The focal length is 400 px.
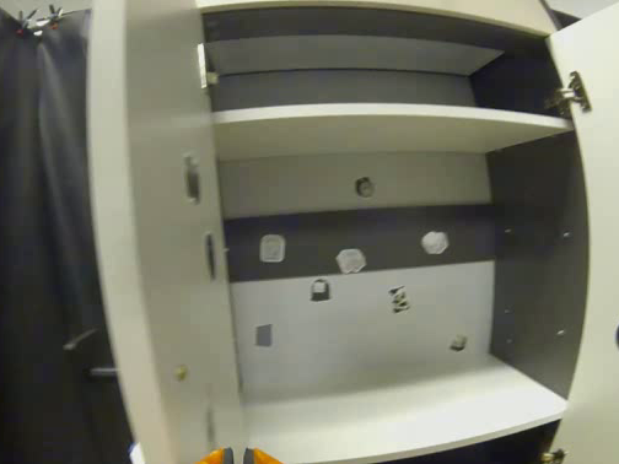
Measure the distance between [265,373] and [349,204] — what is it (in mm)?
283

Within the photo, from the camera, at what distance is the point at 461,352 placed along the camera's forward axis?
54.2 centimetres

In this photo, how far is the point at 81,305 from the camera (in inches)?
25.75

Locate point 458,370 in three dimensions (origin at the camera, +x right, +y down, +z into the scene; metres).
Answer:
(0.229, 0.220, 0.519)

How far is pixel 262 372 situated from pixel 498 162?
47.4cm

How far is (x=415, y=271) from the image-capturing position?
532mm

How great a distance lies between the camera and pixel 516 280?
492 mm

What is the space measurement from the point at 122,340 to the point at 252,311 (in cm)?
39.8

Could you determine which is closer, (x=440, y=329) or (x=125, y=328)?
(x=125, y=328)

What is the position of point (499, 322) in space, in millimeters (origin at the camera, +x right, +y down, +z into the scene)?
(292, 141, 531)

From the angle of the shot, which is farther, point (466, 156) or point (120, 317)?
point (466, 156)

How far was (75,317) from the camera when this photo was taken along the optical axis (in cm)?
64.9

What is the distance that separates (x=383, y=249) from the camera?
52.6cm

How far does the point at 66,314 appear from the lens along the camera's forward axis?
0.65 metres

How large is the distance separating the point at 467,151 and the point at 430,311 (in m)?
0.26

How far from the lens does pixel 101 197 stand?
0.11 metres

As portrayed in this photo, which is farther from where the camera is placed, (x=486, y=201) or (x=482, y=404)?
(x=486, y=201)

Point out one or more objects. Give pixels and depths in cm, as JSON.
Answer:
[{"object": "shoe cabinet", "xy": [369, 200], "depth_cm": 52.4}]
